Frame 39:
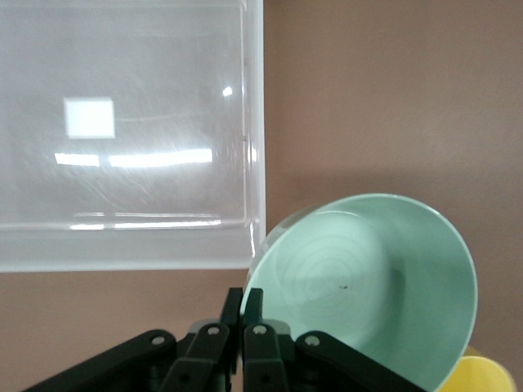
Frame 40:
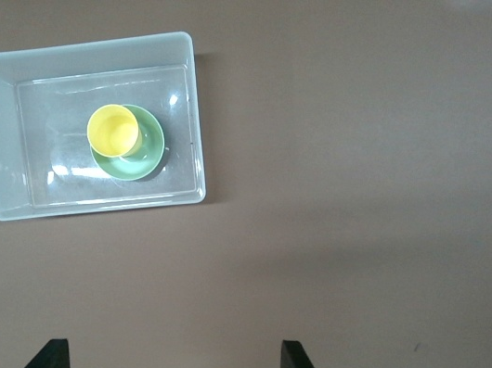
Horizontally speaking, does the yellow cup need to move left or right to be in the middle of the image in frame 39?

left

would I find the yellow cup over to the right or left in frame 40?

left

